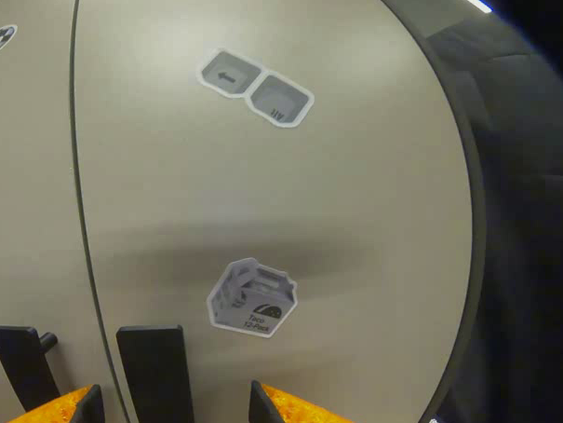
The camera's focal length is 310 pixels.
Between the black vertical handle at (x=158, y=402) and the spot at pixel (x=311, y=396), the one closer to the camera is the black vertical handle at (x=158, y=402).
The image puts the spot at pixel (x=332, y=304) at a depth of 162 mm.
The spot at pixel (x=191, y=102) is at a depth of 144 mm.
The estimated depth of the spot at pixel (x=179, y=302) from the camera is 140 mm.
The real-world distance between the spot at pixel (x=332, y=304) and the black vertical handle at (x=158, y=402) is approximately 110 mm.
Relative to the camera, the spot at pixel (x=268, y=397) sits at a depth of 117 mm.
